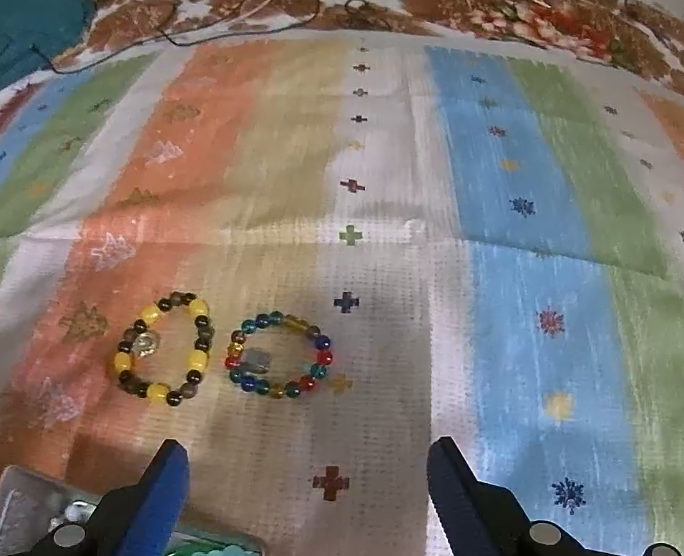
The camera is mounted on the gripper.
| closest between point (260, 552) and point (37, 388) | point (260, 552) |
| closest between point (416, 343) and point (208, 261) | point (416, 343) |
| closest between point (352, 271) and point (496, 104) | point (352, 271) |
